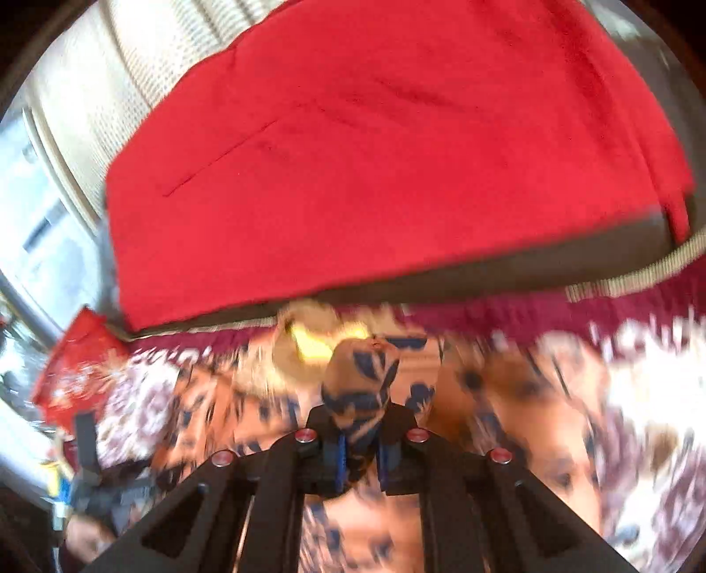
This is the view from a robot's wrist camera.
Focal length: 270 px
Query: Need depth of point (447, 80) from the camera. Tell me briefly.
Result: 205 mm.
Query: how far away is point (186, 179) from the camera in this shot
Tell me briefly.
Result: Roughly 357 mm.
Query: how far is it point (317, 353) to point (447, 80)
Tell me briefly.
Result: About 320 mm apart.
Query: Compute the depth of point (145, 193) in camera coordinates. Tell me briefly.
Result: Roughly 391 mm.
Query: How much is the distance from point (580, 230) to point (186, 179)? Tell me briefly.
Result: 569 mm
